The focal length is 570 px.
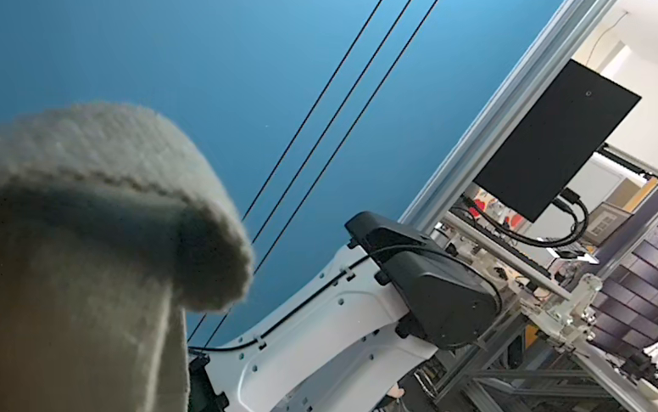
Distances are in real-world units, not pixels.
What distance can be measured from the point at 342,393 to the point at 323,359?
7.5 centimetres

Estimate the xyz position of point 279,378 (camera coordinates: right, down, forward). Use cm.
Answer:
(-4.8, 14.6, 51.4)

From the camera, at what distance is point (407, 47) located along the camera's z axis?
822 mm

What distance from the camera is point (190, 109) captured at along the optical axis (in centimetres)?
72.2

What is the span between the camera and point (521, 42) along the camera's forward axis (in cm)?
89.9

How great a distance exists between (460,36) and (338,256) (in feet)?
1.411

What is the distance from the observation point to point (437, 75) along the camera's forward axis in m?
0.866

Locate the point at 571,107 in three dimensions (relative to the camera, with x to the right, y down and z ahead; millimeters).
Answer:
(344, -137, 1015)

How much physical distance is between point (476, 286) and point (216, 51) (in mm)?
393

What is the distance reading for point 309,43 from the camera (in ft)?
2.477

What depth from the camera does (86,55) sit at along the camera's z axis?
62.8cm

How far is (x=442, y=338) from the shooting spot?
53.8 cm

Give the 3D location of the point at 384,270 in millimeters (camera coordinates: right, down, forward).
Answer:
(39, 51, 507)

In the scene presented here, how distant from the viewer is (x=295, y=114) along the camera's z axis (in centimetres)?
79.6

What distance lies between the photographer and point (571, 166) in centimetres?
104.1
